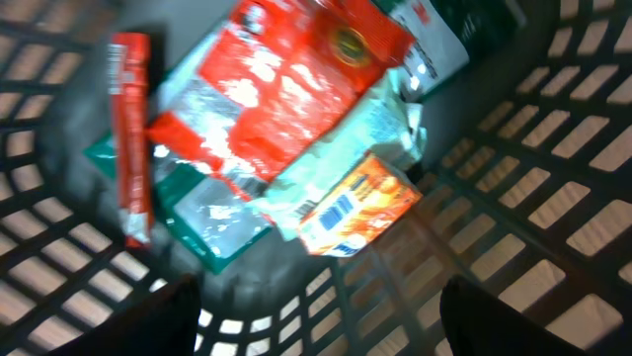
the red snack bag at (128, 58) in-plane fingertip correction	Left 12.6 cm, up 5.0 cm.
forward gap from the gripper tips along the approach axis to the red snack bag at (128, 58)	15.4 cm.
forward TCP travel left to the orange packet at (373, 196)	11.0 cm.
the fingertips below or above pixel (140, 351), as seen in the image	Above.
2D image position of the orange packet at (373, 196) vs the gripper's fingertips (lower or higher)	Higher.
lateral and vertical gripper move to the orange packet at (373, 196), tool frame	Right 3.6 cm, down 2.9 cm.
